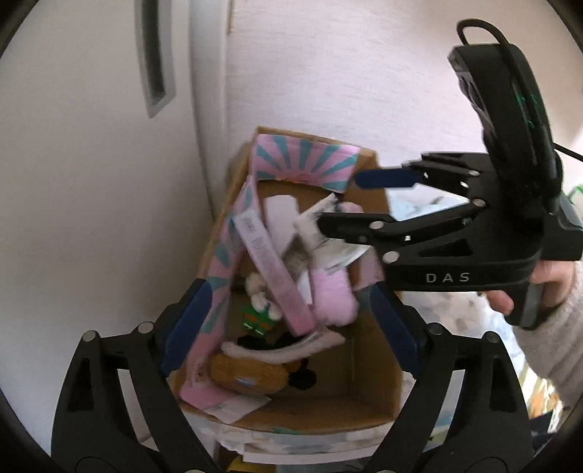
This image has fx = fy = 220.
(1) What is the true 3D distance from the point at x=164, y=159 to the cardboard box at x=368, y=411 (m)?
Solution: In the real scene, the point at x=164, y=159 and the cardboard box at x=368, y=411 are separated by 0.335 metres, point to point.
(2) Which one is more distant from the lens: the point at x=310, y=387 or the point at x=332, y=122?
Solution: Looking at the point at x=310, y=387 and the point at x=332, y=122, the one further back is the point at x=332, y=122.
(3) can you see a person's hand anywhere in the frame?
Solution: Yes, a hand is partly visible at the right edge, behind the black gripper hardware.
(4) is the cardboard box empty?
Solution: No, it has items in it.
(5) Please tell me whether the point at x=272, y=174 or the cardboard box at x=368, y=411 is farther from the camera.
Solution: When the point at x=272, y=174 and the cardboard box at x=368, y=411 are compared by camera distance, the farther is the point at x=272, y=174.
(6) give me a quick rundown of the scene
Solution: A black gripper is positioned over an open cardboard box holding a jumble of small items, including a long pink box and some plush-looking things. The box has pink and teal patterned material along its inside, and it sits on a light patterned surface. A plain whitish panel with a recessed handle fills the left side, and part of a person's hand shows on the right.
